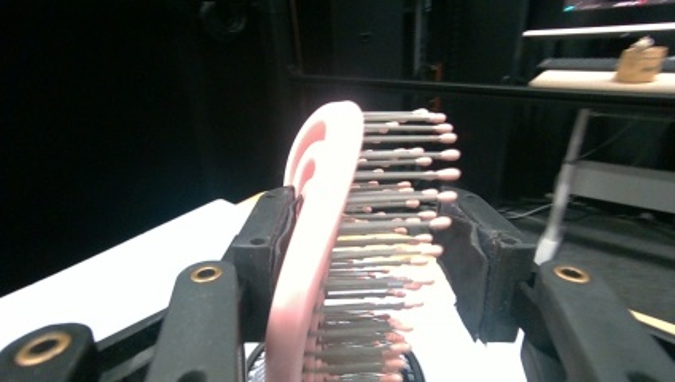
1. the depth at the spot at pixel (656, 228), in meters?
1.568 m, roughly.
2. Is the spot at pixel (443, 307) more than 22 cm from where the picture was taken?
yep
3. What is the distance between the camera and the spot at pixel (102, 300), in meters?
Roughly 0.358 m from the viewpoint.
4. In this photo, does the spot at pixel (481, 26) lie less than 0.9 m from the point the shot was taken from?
nope
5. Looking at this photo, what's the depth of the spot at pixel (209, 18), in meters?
I'd say 1.135 m.
